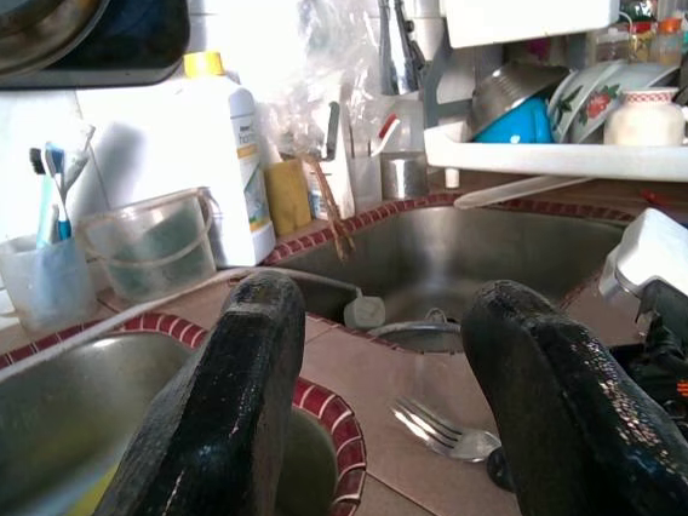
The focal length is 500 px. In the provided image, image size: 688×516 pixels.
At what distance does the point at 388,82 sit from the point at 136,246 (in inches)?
12.34

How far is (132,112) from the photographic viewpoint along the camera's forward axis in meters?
0.522

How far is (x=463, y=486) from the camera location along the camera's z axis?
0.229 meters

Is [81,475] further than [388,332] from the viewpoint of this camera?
No

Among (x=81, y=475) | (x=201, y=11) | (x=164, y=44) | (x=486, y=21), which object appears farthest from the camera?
(x=486, y=21)

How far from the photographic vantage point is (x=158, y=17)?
479mm

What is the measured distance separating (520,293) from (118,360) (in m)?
0.428

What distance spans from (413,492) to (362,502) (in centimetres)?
2.4

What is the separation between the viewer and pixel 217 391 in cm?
6.3

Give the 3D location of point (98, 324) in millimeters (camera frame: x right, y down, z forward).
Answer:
(-219, 59, 439)

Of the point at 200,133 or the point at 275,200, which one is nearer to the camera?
the point at 200,133

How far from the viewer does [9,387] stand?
396 mm

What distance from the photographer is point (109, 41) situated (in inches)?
17.88

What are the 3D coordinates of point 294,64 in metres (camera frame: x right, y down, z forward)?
(-0.063, -0.248, 0.628)

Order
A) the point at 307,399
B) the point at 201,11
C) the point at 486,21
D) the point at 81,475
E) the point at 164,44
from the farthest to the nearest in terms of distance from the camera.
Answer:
the point at 486,21, the point at 201,11, the point at 164,44, the point at 81,475, the point at 307,399

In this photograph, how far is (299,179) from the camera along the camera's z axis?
2.149ft

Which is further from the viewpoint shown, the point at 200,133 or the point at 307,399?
the point at 200,133

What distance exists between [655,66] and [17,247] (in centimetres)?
78.5

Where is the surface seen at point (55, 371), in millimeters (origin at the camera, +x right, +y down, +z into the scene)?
(-245, 96, 418)

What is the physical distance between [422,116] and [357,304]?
1.088 ft

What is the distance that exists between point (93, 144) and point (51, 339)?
0.198 meters

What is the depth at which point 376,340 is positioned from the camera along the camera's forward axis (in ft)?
1.197

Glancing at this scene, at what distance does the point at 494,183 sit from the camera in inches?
29.76
